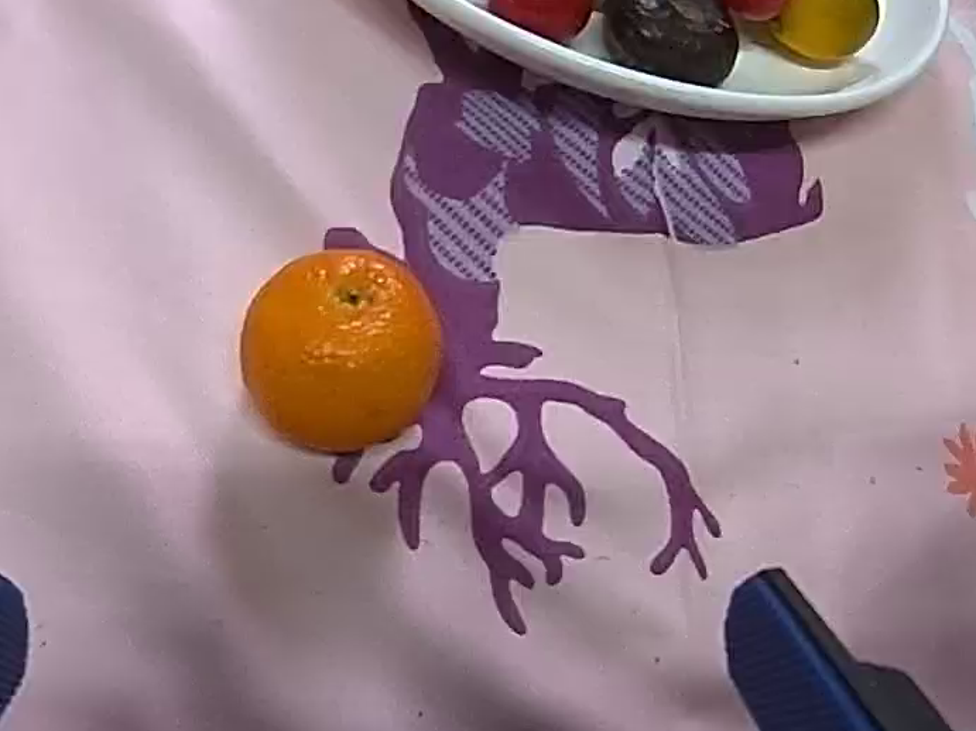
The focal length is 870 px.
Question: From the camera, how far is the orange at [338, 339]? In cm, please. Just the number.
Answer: 18.7

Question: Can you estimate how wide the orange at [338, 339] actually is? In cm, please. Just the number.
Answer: 4.5

